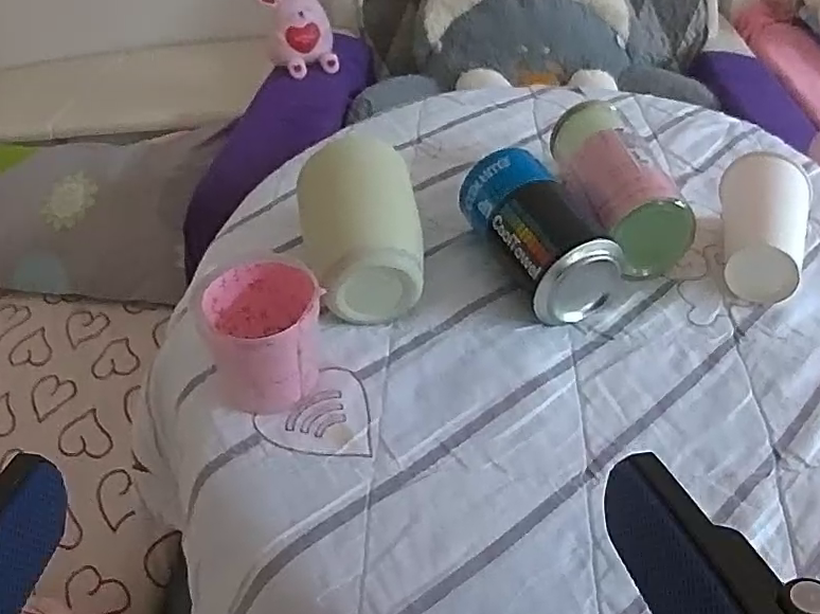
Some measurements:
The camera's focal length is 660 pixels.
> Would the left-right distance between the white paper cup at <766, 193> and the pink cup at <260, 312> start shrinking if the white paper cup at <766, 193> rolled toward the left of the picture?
yes
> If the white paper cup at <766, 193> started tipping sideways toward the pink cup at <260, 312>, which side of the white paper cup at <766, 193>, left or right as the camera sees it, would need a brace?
left
